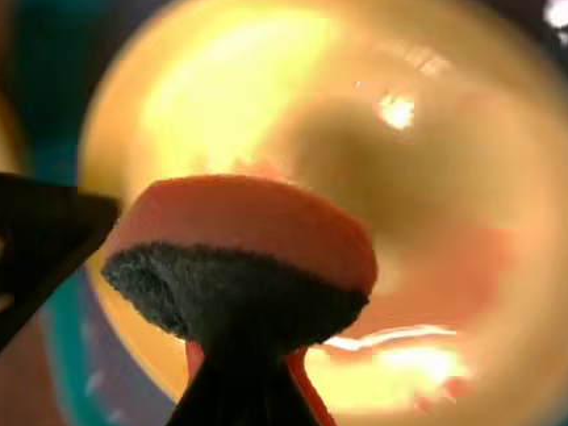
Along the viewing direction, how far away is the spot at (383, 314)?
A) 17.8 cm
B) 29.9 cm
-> A
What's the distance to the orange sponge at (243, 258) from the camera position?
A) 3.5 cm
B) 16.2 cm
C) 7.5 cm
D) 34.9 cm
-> C
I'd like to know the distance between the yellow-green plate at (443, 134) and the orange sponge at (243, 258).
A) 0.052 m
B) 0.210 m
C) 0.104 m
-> C
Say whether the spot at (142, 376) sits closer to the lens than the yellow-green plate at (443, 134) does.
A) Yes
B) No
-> B
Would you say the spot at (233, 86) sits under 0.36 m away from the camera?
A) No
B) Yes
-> B
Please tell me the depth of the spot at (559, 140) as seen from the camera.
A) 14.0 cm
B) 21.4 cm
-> A
